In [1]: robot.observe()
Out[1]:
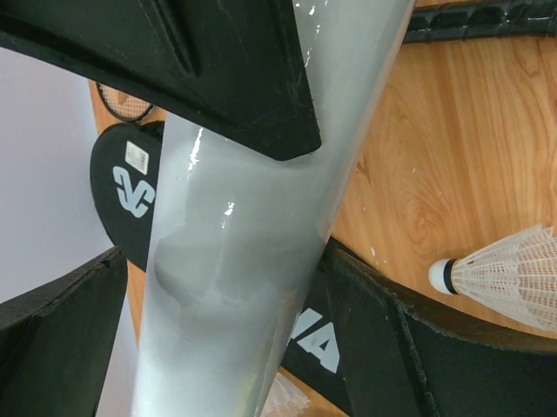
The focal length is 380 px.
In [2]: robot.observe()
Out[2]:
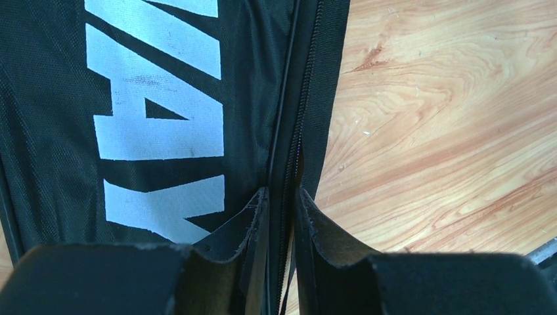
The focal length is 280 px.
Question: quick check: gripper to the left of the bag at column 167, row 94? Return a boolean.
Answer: False

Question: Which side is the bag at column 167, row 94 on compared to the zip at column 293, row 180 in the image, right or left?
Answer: Left

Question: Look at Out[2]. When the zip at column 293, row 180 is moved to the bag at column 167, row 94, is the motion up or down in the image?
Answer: Up

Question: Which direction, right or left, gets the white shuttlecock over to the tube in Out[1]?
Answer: Left

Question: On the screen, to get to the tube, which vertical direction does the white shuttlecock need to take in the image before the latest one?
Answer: Up

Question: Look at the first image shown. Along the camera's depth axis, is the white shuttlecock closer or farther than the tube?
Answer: Farther

